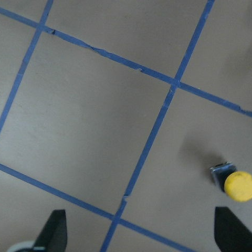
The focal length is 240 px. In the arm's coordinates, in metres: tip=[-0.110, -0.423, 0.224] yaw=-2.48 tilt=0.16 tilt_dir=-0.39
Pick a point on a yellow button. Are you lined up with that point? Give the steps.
Yellow button: at (240, 185)
Spot straight below the gripper: (140, 169)
Error right in the picture ≈ 0.125 m
Error up in the picture ≈ -0.011 m
Picture right, in the arm's axes = (cos(yaw), sin(yaw)) = (cos(-2.48), sin(-2.48)) = (-0.789, -0.614)
Picture up, in the arm's axes = (-sin(yaw), cos(yaw)) = (0.614, -0.789)
Move = error right × picture right + error up × picture up = 0.125 × (-0.789, -0.614) + (-0.011) × (0.614, -0.789) = (-0.105, -0.068) m
Target = tip + move = (-0.110, -0.423) + (-0.105, -0.068) = (-0.215, -0.491) m
Length of the move = √((-0.105)² + (-0.068)²) = 0.125 m
Lined up (within 0.02 m)? 0.125 ≥ 0.02, so no
